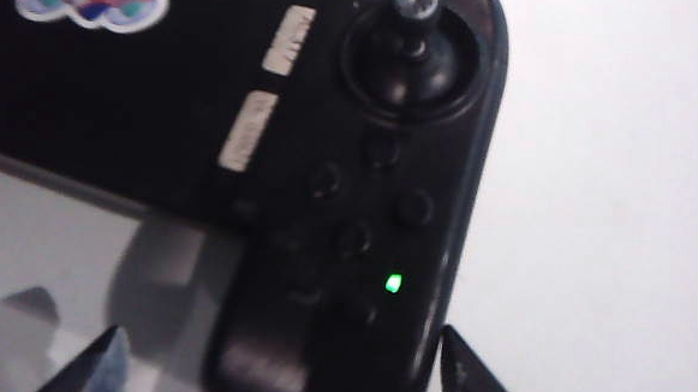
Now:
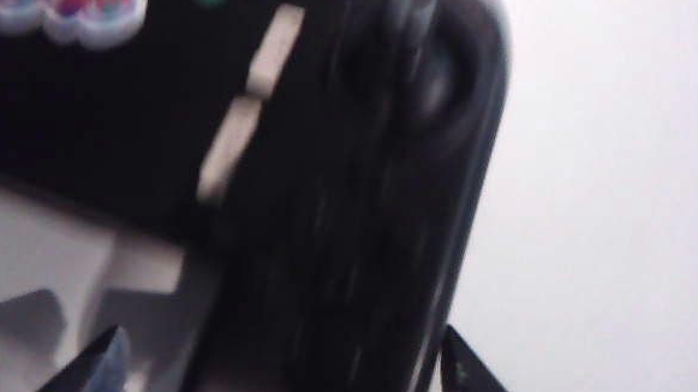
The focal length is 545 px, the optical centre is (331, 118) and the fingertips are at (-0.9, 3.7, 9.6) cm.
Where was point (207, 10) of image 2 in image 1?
[222, 8]
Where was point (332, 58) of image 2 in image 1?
[341, 53]
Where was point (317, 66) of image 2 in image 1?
[328, 61]
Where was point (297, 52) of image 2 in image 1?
[308, 49]
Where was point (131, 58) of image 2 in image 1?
[151, 50]
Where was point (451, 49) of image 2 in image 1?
[453, 41]
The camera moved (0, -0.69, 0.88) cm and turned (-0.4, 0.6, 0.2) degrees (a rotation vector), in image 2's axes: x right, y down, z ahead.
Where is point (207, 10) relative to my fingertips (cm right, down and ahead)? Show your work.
Match in image 1: (222, 8)
Lens distortion: small
Without the rotation = (222, 8) rotated by (0.4, -0.6, -0.2) degrees = (215, 4)
Parallax in x = 215 - 207 = 8 px, too small to triangulate
Estimated depth ~ 12.5 cm
Right of the camera = (x - centre x) * depth / focal length = (207 - 331) * 12.5 / 545 = -2.8 cm
Down from the camera = (y - centre y) * depth / focal length = (10 - 118) * 12.5 / 545 = -2.5 cm
Offset = (right, down, depth) - fingertips = (-2.8, -2.5, 12.5) - (-0.9, 3.7, 9.6) = (-1.9, -6.2, 2.9) cm
Would closing now pinch that exact spot? no
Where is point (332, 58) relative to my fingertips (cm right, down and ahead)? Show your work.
Match in image 1: (341, 53)
Lens distortion: small
Without the rotation = (341, 53) rotated by (0.4, -0.6, -0.2) degrees = (335, 49)
Parallax in y = 49 - 58 = -9 px, too small to triangulate
Estimated depth ~ 11.1 cm
Right of the camera = (x - centre x) * depth / focal length = (332 - 331) * 11.1 / 545 = 0.0 cm
Down from the camera = (y - centre y) * depth / focal length = (58 - 118) * 11.1 / 545 = -1.2 cm
Offset = (right, down, depth) - fingertips = (0.0, -1.2, 11.1) - (-0.9, 3.7, 9.6) = (0.9, -4.9, 1.5) cm
Would closing now pinch that exact spot? no
